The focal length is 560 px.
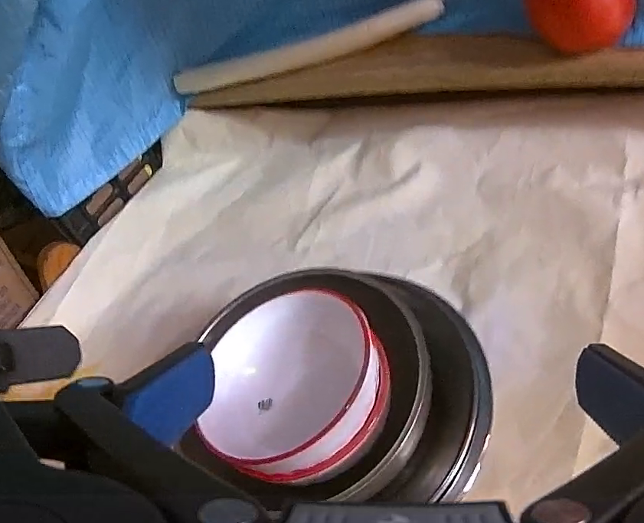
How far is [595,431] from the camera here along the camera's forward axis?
0.23m

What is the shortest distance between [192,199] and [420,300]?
27.1cm

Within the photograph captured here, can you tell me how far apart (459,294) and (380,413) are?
0.11 m

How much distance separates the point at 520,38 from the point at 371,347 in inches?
9.39

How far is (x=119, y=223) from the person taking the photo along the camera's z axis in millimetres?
459

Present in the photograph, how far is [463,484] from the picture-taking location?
217 millimetres

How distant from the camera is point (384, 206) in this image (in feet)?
1.25

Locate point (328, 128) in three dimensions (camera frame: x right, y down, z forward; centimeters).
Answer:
(0.5, -11.1, 46.5)

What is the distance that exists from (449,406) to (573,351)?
0.08 m

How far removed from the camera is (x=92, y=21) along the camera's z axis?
1.209 ft

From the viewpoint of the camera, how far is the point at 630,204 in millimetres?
294

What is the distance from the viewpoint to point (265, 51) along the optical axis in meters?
0.42

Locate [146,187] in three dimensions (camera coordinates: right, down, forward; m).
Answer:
(-0.159, -0.064, 0.491)

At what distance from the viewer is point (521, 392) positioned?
255 mm

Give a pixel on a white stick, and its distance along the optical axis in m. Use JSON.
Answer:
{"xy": [312, 48], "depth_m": 0.406}

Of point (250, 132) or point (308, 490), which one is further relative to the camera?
point (250, 132)

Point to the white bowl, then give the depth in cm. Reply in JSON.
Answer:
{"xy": [297, 370], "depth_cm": 23.8}

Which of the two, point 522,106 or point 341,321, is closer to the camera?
point 341,321

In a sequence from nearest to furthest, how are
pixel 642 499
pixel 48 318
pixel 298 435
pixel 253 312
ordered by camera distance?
pixel 642 499 → pixel 298 435 → pixel 253 312 → pixel 48 318
